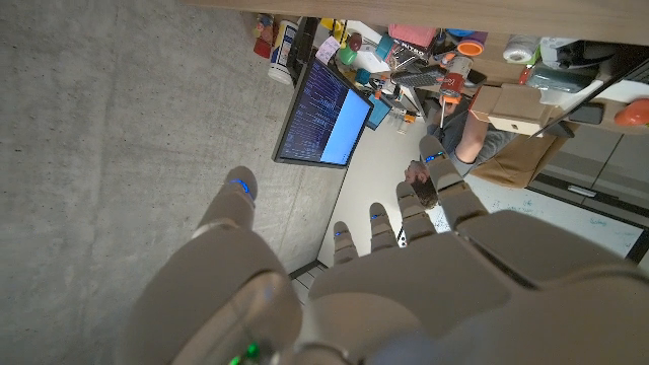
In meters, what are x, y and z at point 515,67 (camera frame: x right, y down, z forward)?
(0.557, -0.340, 0.658)

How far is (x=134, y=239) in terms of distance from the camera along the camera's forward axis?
0.975m

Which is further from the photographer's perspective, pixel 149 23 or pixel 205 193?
pixel 205 193

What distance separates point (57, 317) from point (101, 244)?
0.953 feet

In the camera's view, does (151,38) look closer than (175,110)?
Yes

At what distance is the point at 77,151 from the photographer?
731 millimetres

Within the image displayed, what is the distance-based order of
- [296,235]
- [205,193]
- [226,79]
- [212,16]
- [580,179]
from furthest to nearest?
[296,235] → [580,179] → [205,193] → [226,79] → [212,16]

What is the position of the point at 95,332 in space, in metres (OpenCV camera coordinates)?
(-1.013, 0.561, 0.992)

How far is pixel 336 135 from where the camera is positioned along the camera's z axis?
1112mm

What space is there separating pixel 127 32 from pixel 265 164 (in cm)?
81.7

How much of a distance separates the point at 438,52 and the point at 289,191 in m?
1.309

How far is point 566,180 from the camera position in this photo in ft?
4.708

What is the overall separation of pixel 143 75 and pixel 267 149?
0.681 m

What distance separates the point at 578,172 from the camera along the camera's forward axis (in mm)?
1410

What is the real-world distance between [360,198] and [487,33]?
6.083ft

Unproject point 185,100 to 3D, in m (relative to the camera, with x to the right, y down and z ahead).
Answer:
(-0.581, -0.353, 0.929)

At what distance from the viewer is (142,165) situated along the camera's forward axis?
893mm

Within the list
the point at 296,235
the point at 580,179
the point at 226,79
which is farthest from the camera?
the point at 296,235

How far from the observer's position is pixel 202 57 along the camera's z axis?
921mm

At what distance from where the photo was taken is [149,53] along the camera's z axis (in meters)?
0.785

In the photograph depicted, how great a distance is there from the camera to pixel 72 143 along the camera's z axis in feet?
2.346

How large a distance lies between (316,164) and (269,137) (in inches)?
18.46

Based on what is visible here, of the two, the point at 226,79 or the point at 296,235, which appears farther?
the point at 296,235
